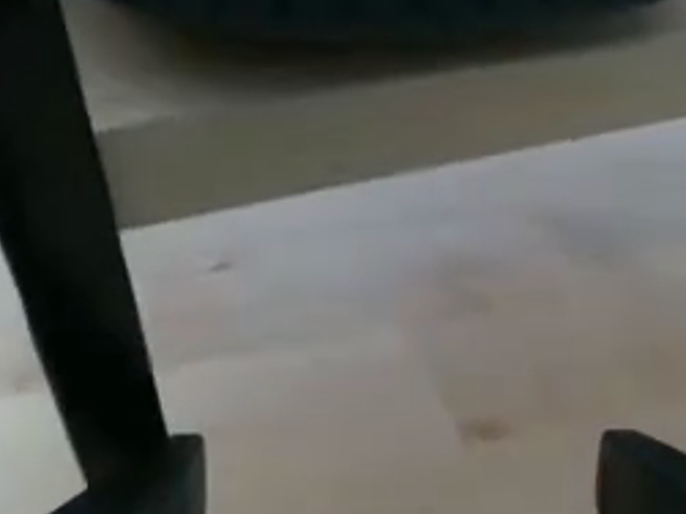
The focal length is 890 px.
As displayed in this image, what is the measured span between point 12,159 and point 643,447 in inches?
2.91

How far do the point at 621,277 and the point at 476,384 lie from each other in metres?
0.077

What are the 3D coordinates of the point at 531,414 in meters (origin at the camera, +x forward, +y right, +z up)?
(0.252, 0.054, -0.045)

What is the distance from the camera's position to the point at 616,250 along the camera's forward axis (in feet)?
1.026

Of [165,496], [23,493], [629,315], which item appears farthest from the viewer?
[629,315]

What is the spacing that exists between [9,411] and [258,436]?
0.223 ft

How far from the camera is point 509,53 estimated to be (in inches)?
4.17

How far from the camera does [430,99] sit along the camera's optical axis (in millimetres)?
104

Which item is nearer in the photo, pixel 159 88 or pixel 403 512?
pixel 159 88

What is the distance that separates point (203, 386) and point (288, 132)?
160 millimetres

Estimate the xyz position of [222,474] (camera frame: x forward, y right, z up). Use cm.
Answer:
(22.7, -3.1, -5.7)

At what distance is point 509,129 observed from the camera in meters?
0.110

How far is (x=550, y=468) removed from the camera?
0.237 metres

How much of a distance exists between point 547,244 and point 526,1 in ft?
0.722

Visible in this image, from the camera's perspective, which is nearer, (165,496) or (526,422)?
(165,496)

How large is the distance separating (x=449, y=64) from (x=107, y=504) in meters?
0.061

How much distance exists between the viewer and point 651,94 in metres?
0.114

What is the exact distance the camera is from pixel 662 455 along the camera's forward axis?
0.315ft

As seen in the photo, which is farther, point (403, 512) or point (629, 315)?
point (629, 315)

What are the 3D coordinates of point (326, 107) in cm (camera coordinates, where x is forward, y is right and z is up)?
(10.0, -0.2, 1.7)

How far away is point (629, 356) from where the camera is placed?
0.273 m

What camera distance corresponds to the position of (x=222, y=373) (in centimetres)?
25.4

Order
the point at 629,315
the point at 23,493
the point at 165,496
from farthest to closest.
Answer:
the point at 629,315
the point at 23,493
the point at 165,496
